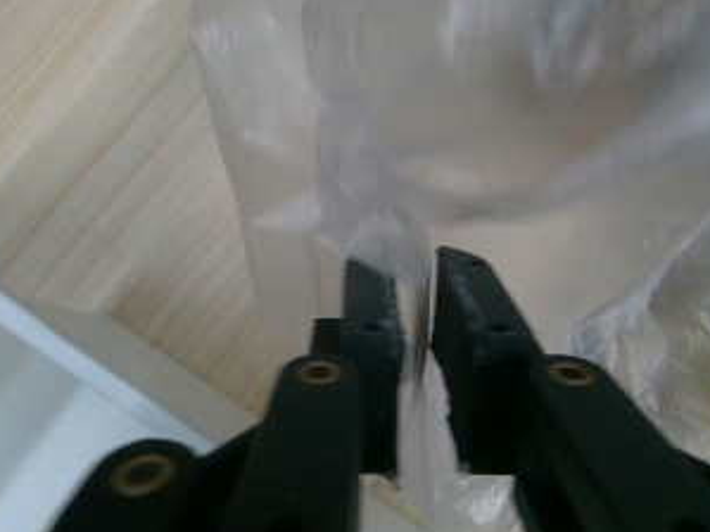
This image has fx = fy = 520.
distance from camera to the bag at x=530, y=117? 19.0cm
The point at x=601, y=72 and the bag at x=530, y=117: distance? 3.3cm
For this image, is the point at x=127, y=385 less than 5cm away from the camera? no
